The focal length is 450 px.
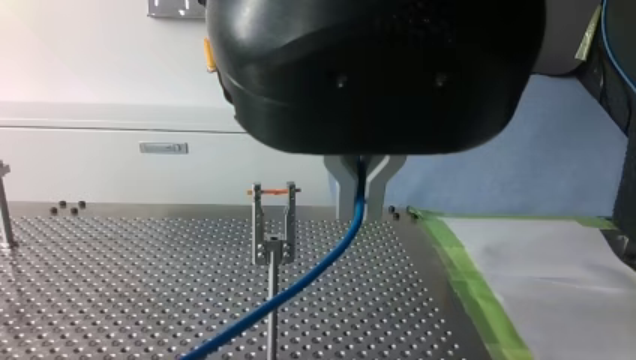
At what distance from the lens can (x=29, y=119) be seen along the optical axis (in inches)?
44.42

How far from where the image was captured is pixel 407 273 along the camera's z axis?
1.830 ft

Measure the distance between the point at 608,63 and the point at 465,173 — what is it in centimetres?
43.4

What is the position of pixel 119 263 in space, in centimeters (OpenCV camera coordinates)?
(-24.6, 8.3, 55.1)

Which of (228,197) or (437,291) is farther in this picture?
(228,197)

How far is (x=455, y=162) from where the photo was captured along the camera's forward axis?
3.303ft

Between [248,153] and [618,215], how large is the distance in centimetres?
81.4

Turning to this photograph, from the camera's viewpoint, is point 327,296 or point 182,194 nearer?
point 327,296

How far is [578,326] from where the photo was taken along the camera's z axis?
0.488 meters

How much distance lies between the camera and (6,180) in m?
1.153

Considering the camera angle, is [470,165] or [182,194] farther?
[182,194]

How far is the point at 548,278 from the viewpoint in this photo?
1.923 feet

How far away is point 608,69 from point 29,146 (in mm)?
1390

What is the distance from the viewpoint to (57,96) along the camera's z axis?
133.5 cm

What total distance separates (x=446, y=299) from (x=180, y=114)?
96.7 centimetres

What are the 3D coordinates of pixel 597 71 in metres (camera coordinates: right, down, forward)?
(0.647, -0.290, 1.077)

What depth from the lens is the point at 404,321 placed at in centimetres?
46.6
